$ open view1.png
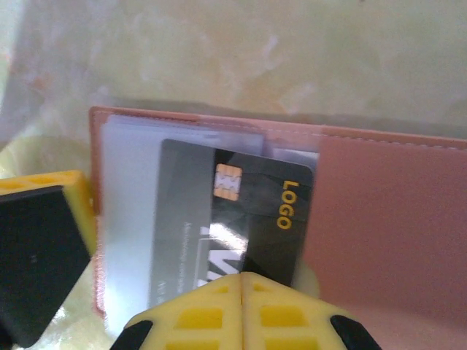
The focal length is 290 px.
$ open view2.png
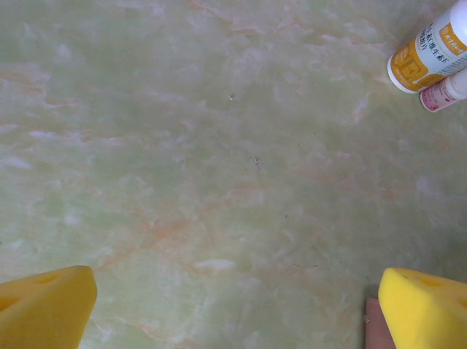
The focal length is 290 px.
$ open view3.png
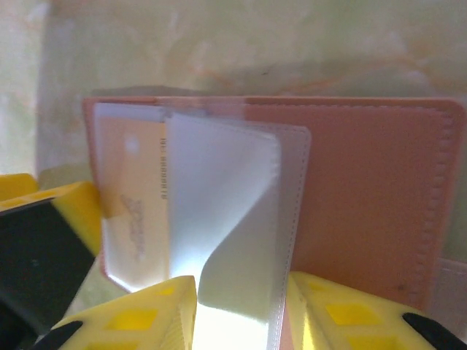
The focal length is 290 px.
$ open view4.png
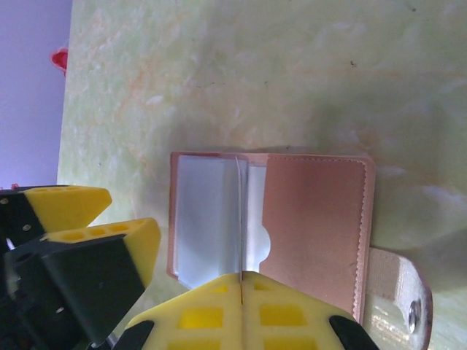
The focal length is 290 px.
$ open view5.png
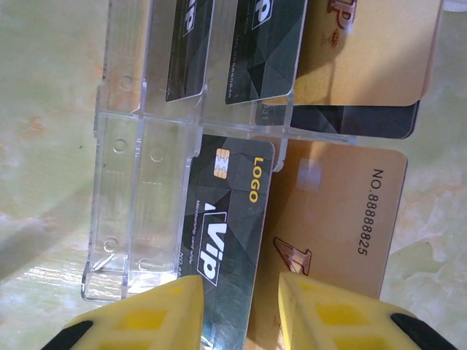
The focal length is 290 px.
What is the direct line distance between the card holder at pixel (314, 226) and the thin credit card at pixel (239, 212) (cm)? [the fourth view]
4.9

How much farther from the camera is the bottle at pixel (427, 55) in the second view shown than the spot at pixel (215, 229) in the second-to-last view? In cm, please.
6.7

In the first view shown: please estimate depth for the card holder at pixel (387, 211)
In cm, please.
8.1

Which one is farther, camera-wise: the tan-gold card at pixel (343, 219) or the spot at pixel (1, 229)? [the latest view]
spot at pixel (1, 229)

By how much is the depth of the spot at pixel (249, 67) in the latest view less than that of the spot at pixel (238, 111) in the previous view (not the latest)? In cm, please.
8.2

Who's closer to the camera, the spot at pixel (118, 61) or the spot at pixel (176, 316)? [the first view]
spot at pixel (176, 316)

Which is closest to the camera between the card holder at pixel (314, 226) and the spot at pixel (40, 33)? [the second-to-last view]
card holder at pixel (314, 226)

